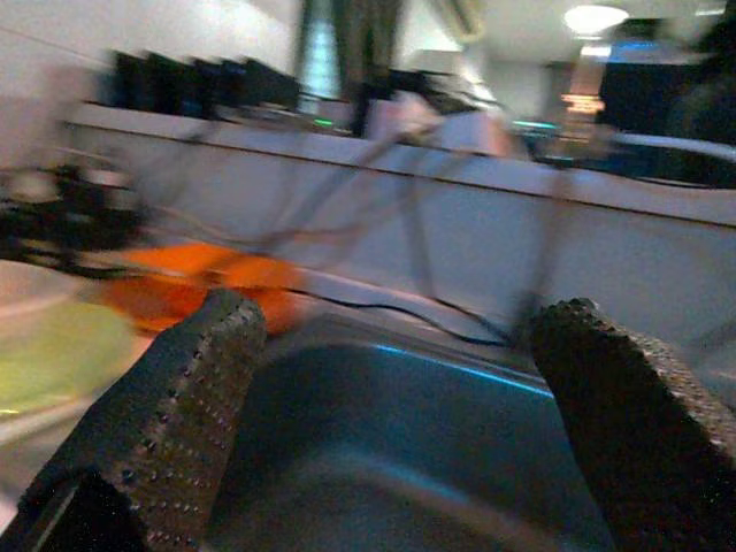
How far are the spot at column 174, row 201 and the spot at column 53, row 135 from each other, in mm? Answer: The straight-line distance between the spot at column 174, row 201 and the spot at column 53, row 135 is 300mm.
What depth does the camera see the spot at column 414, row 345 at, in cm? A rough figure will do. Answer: The range from the camera to the spot at column 414, row 345 is 56cm.
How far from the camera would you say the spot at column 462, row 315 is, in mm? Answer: Along the camera's viewing axis, the spot at column 462, row 315 is 599mm out.
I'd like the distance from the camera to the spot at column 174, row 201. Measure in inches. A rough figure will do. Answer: The spot at column 174, row 201 lies at roughly 31in from the camera.
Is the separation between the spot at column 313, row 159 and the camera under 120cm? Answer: yes
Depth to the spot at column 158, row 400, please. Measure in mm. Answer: Measured from the camera, the spot at column 158, row 400 is 61mm away.
